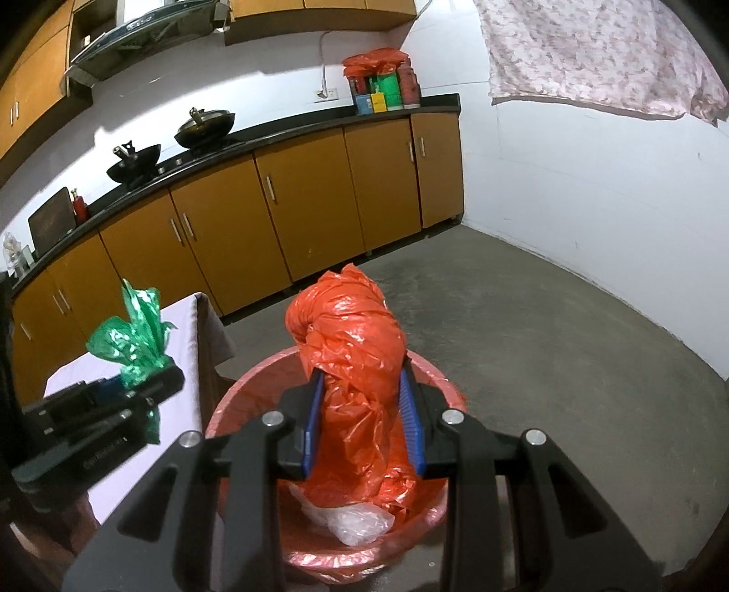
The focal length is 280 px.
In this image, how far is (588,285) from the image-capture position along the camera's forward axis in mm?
1025

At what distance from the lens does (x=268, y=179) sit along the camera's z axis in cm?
104.3

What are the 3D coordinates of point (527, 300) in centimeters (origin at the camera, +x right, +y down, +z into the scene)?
(70.0, 1.1, 104.4)

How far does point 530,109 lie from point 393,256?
3.543 feet

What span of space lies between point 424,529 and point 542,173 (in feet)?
4.676

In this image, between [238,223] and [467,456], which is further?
[238,223]

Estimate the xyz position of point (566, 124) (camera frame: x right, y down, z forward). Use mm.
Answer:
(879, -749, 789)

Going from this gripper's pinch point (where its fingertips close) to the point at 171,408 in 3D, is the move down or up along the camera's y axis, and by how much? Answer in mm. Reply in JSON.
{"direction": "down", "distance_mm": 108}

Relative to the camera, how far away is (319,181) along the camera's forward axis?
1156 mm

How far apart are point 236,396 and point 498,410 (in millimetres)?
713

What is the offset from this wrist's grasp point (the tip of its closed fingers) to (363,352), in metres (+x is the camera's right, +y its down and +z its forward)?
(-0.001, -0.015, -0.020)

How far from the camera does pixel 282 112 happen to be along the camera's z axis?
136.1cm

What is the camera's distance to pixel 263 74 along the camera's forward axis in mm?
1178

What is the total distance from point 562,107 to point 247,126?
5.383 feet

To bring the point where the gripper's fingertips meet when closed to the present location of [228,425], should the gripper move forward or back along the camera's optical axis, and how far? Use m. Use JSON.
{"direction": "forward", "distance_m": 0.145}

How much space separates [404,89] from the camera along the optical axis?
4.490 feet

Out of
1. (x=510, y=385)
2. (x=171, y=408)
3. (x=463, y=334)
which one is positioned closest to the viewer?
(x=171, y=408)

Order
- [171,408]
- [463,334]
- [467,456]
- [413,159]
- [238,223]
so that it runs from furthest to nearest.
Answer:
[413,159] > [238,223] > [463,334] > [171,408] > [467,456]

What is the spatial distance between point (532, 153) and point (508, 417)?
1.168m

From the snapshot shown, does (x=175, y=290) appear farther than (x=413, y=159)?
No

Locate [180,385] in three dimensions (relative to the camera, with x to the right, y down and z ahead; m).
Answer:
(-0.122, 0.059, 0.152)

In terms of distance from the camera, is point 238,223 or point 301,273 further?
point 301,273

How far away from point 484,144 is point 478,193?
309 mm

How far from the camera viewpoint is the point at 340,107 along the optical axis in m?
1.497

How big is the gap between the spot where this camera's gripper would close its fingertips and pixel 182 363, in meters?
0.343

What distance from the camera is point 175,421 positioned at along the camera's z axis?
0.263 m

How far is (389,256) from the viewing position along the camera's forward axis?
152.0cm
